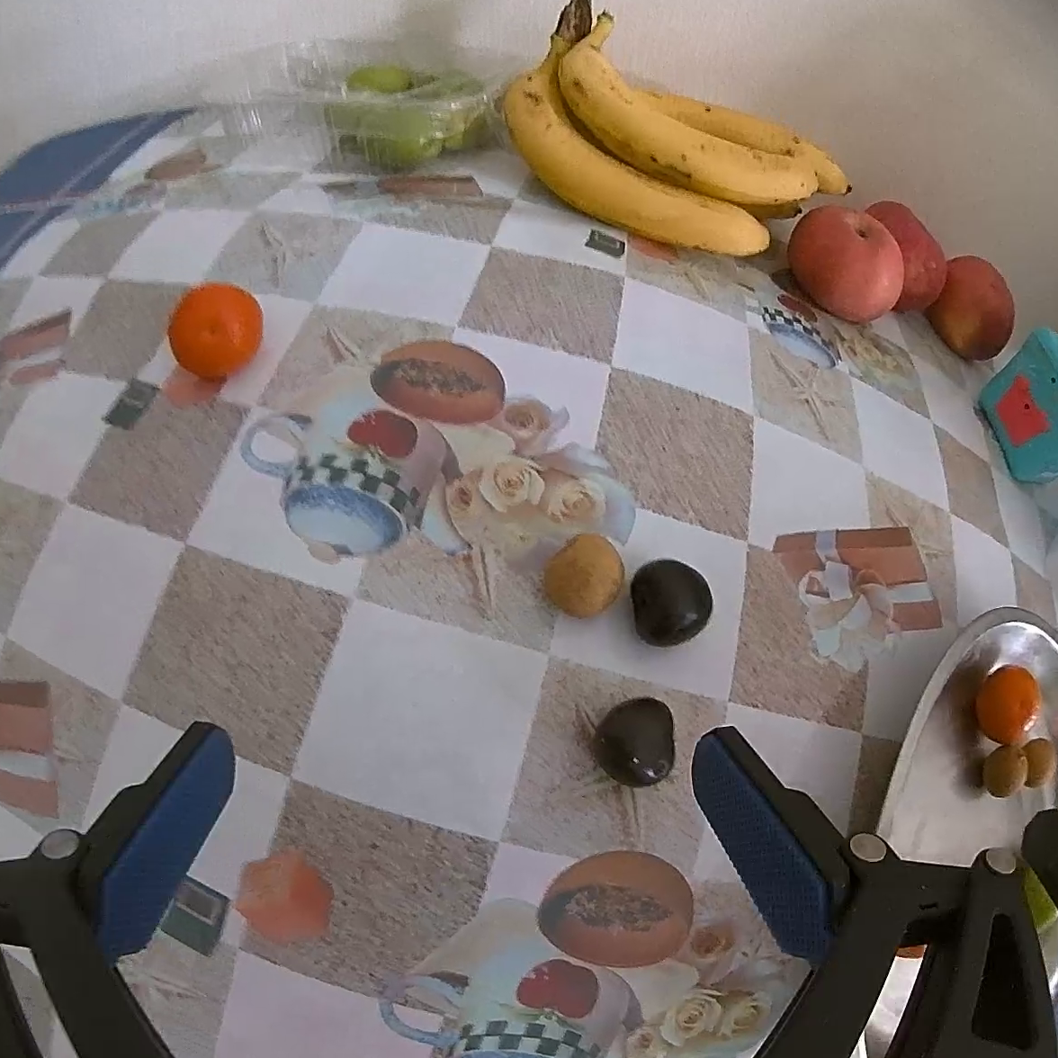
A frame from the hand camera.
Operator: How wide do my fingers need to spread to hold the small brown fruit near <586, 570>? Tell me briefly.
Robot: I'd say 26 millimeters.
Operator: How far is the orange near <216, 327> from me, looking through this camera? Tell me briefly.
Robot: It's 185 millimeters away.
